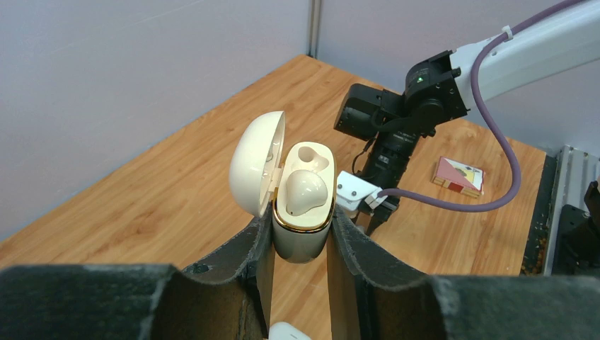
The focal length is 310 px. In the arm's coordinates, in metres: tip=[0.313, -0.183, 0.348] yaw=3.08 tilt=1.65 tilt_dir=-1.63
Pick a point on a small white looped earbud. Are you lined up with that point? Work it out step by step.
Small white looped earbud: pixel (307, 188)
Spot straight below the gripper: (302, 208)
Gap right in the image ≈ 0.000 m
Gap up in the image ≈ -0.021 m (measured in the arm's xy plane; from this camera angle, the point appears above the landing spot)
Image right, in the arm's axes = (cos(yaw), sin(yaw)) = (cos(3.08), sin(3.08)) = (-0.998, 0.062)
Image up, in the arm's axes = (-sin(yaw), cos(yaw)) = (-0.062, -0.998)
Move = gap right * image right + gap up * image up = 0.000 * (-0.998, 0.062) + (-0.021) * (-0.062, -0.998) = (0.001, 0.021) m
New position = tip + move = (0.313, -0.183) + (0.001, 0.021) = (0.314, -0.162) m
Length of the move = sqrt(0.001^2 + 0.021^2) = 0.021 m
Lined up (within 0.02 m)? 0.021 >= 0.02, so no
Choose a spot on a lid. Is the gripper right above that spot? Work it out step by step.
Lid: pixel (257, 155)
Spot straight below the gripper: (302, 208)
Gap right in the image ≈ -0.016 m
Gap up in the image ≈ -0.015 m (measured in the arm's xy plane; from this camera angle, the point appears above the landing spot)
Image right, in the arm's axes = (cos(yaw), sin(yaw)) = (cos(3.08), sin(3.08)) = (-0.998, 0.062)
Image up, in the arm's axes = (-sin(yaw), cos(yaw)) = (-0.062, -0.998)
Move = gap right * image right + gap up * image up = -0.016 * (-0.998, 0.062) + (-0.015) * (-0.062, -0.998) = (0.017, 0.014) m
New position = tip + move = (0.313, -0.183) + (0.017, 0.014) = (0.330, -0.169) m
Length of the move = sqrt(0.017^2 + 0.014^2) = 0.022 m
Lined up (within 0.02 m)? 0.022 >= 0.02, so no
